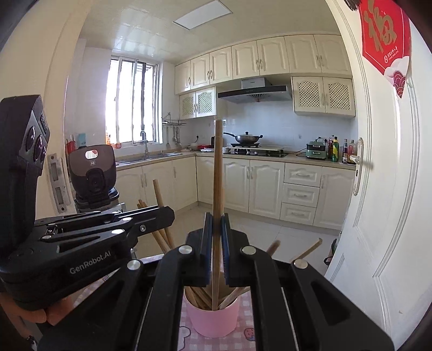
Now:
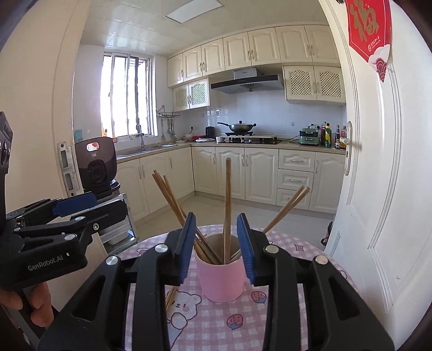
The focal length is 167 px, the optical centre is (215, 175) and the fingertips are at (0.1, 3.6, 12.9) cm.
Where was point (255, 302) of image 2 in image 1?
[247, 339]
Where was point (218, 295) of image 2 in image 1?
[208, 330]
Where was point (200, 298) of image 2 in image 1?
[189, 331]
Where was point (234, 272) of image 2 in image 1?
[224, 315]
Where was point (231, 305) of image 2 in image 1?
[221, 341]
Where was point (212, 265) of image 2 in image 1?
[200, 309]
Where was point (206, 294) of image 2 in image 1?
[196, 328]
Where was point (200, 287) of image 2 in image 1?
[190, 320]
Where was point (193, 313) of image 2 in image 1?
[180, 345]
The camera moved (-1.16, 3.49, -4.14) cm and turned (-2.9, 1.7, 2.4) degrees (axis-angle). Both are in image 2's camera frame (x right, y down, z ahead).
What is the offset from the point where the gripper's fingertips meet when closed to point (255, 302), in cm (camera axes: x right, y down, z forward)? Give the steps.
Same point in image 1: (247, 339)
Lens distortion: too large to triangulate
Depth by eye ≈ 22.4 cm
Right of the camera ≈ 6.9 cm
Down from the camera ≈ 22.2 cm
Offset = (right, down, depth) - fingertips = (6.9, 22.2, 22.4) - (0.1, 3.6, 12.9) = (6.8, 18.6, 9.5) cm
Between the fingers? no
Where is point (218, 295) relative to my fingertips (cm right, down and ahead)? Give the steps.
Same point in image 1: (208, 330)
Lens distortion: too large to triangulate
Depth by eye ≈ 22.6 cm
Right of the camera ≈ 0.5 cm
Down from the camera ≈ 19.9 cm
Offset = (right, down, depth) - fingertips = (0.5, 19.9, 22.6) - (0.1, 3.6, 12.9) = (0.4, 16.3, 9.7) cm
Between the fingers? no
